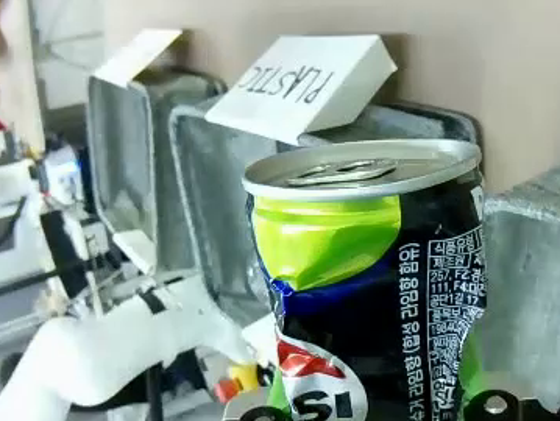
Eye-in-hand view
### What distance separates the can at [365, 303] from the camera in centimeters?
Along the camera's viewing axis, the can at [365, 303] is 10.3 centimetres out.

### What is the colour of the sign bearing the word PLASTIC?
White

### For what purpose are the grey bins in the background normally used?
Holding or sorting items

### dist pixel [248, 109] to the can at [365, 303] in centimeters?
Pixel [248, 109] and the can at [365, 303] are 33.4 centimetres apart.

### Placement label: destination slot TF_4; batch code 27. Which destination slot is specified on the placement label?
TF_4

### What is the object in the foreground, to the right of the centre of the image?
It is a crushed drink can.

